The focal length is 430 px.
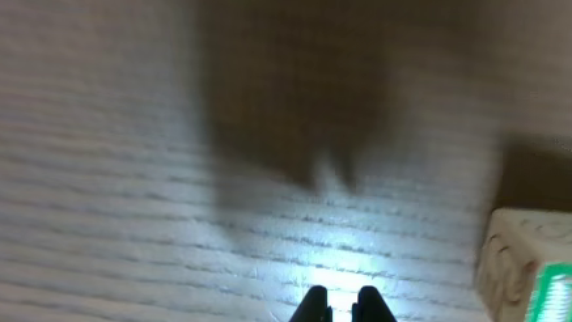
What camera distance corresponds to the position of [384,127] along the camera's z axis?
112 mm

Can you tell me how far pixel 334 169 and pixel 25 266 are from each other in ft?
0.307

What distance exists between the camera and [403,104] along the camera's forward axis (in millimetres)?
110

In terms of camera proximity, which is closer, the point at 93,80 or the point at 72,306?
the point at 93,80

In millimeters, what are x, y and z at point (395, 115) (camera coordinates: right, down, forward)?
(29, -12, 111)

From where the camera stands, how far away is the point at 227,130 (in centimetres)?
11.6

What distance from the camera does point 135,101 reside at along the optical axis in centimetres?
11.5

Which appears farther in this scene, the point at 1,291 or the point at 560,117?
the point at 1,291

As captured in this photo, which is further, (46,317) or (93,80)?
(46,317)

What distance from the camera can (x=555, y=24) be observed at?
10.1cm

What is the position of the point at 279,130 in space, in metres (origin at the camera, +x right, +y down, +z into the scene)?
(-0.001, -0.008, 0.115)

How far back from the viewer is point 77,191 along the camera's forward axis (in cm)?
12.4

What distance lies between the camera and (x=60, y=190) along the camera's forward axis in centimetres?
12.4

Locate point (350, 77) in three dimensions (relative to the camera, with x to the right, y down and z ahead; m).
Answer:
(0.017, -0.022, 0.109)

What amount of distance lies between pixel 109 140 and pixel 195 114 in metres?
0.024

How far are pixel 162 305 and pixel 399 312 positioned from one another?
72mm

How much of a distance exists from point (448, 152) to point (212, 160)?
6.4cm

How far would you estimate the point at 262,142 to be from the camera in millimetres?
116

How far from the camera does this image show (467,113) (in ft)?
0.360

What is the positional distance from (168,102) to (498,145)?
9.0 centimetres
